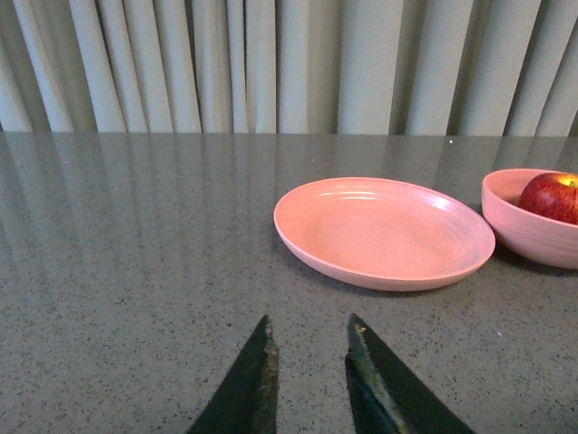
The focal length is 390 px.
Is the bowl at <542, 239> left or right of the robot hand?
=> right
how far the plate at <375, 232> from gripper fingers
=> ~29.5cm
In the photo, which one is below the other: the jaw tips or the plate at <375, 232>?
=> the jaw tips
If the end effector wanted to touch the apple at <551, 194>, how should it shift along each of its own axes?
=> right 23.8cm, down 6.4cm, forward 23.0cm
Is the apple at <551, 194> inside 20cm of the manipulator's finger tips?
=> no
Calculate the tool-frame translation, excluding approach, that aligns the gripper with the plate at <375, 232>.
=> right 9.7cm, down 11.6cm
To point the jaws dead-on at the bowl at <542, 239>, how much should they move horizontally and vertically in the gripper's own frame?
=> right 20.9cm, down 8.3cm
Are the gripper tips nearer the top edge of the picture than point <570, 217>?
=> no
